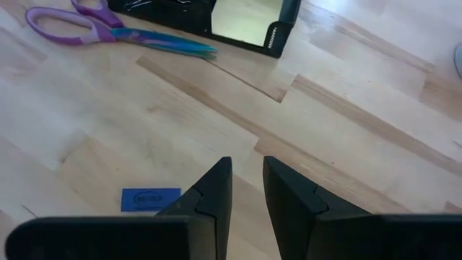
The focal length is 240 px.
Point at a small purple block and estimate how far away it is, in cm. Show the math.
Location: (150, 198)
Edges: (151, 188), (151, 211)
Apparent size = 211 - 188 = 23 px
Actual size ≈ 2.1 cm
Distance from the camera = focal length × actual size / apparent size = 240 × 2.1 / 23 = 21.9 cm
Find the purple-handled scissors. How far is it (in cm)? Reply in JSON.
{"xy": [108, 27], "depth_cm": 26.2}
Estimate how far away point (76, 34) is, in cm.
25.8
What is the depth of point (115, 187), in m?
0.214
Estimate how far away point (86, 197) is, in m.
0.210
